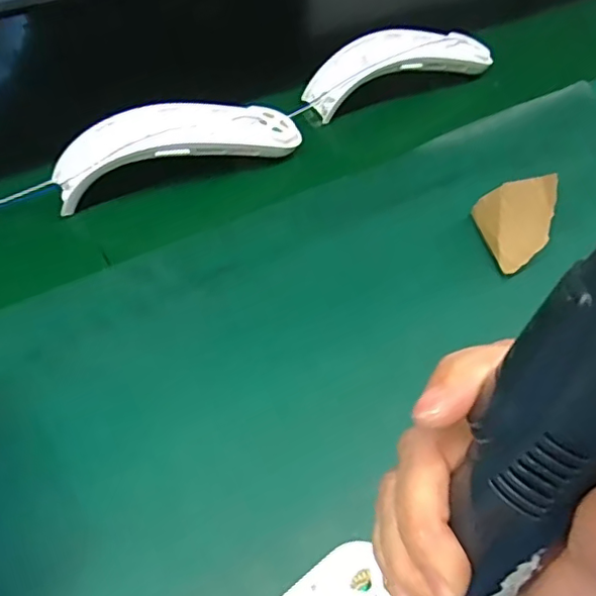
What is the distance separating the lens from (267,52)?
81.22 inches

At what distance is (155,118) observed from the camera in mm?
455

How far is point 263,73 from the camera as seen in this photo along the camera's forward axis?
2.123 metres

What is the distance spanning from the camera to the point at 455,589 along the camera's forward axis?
15.6cm

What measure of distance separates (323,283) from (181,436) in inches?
5.20

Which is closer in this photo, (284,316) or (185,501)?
(185,501)

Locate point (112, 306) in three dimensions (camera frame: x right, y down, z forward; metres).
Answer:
(-0.121, 0.006, 0.377)

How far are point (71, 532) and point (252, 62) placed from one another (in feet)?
6.691

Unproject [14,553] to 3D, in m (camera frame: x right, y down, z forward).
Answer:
(-0.141, 0.127, 0.288)

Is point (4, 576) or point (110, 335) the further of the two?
point (110, 335)

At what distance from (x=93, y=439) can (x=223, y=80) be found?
201.5 centimetres

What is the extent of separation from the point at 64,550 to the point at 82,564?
0.48 inches

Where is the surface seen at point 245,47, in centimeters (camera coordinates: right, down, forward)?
(-18.5, -88.9, 205.8)

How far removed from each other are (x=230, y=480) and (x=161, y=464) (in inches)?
1.63

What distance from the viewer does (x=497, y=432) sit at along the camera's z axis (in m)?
0.140

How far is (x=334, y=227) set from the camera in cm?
43.4

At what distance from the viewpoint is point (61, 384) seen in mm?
346

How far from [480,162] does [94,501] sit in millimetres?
381

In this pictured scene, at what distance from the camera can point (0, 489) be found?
30.4 centimetres

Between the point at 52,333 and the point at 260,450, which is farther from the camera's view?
the point at 52,333

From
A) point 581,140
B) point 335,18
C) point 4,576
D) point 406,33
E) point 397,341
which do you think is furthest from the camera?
point 335,18

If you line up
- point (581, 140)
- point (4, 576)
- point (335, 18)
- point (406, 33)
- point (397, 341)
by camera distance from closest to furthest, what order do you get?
1. point (4, 576)
2. point (397, 341)
3. point (581, 140)
4. point (406, 33)
5. point (335, 18)

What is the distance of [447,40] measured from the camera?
0.543 metres
